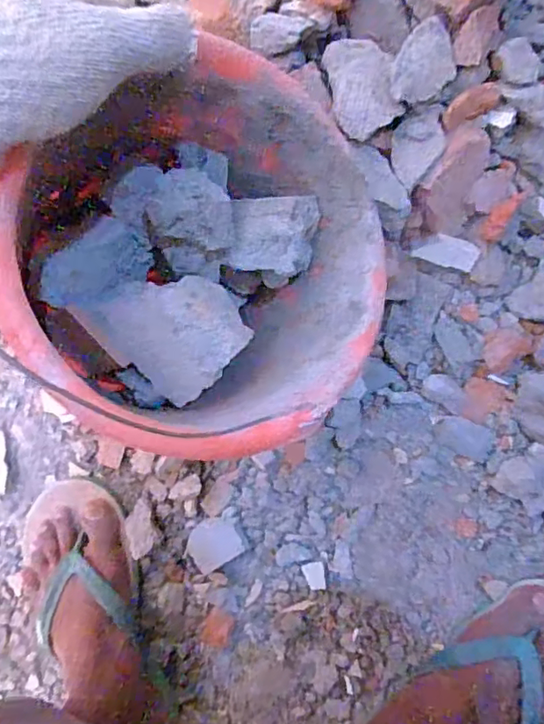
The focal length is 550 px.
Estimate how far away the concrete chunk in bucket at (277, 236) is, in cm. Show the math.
Edge pixels: (232, 217), (319, 217)
Real span ≈ 6.0 cm
Span in the image = 319 - 232 = 87 px
Distance = focal length · real span / span in the image = 550 · 6.0 / 87 = 37.9 cm
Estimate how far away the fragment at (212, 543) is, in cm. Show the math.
Edge pixels: (191, 558), (236, 527)
Real span ≈ 5.3 cm
Span in the image = √((236 - 191)² + (558 - 527)²) = 55 px
Distance = focal length · real span / span in the image = 550 · 5.3 / 55 = 53.0 cm
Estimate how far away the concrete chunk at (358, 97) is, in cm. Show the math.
Edge pixels: (340, 39), (364, 141)
Real span ≈ 7.8 cm
Span in the image = √((364 - 340)² + (141 - 39)²) = 105 px
Distance = focal length · real span / span in the image = 550 · 7.8 / 105 = 40.9 cm
